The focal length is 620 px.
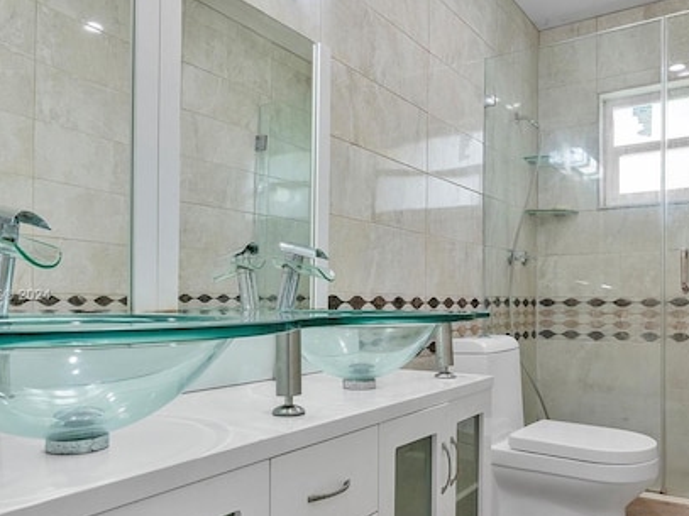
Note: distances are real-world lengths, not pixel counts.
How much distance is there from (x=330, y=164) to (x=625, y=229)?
67.2 inches

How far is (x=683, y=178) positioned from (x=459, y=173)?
3.44 feet

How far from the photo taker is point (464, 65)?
8.85 ft

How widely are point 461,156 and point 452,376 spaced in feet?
4.10

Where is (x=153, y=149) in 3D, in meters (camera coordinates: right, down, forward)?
(-0.40, -0.22, 1.34)

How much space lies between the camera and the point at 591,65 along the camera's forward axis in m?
3.05

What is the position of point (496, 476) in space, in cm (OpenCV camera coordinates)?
(57, 81, 223)

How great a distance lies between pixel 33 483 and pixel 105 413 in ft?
0.40

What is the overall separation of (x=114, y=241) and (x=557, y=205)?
2.40m

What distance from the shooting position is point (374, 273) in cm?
203

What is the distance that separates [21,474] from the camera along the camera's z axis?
2.38 feet

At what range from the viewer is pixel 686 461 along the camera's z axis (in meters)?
2.59

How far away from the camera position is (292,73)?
5.69 ft

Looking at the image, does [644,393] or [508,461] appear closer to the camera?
[508,461]

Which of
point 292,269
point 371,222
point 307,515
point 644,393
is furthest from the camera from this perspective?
point 644,393

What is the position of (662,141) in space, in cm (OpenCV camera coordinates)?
(146, -53, 281)

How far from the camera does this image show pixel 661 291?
2.75m

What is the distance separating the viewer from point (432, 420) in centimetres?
139

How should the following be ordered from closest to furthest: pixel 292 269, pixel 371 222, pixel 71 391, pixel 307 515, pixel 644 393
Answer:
pixel 71 391 → pixel 307 515 → pixel 292 269 → pixel 371 222 → pixel 644 393

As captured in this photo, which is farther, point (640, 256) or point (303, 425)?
point (640, 256)

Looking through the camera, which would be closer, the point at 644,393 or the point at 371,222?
the point at 371,222

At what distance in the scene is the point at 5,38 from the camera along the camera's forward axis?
1.08 metres

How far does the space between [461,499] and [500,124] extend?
193 centimetres
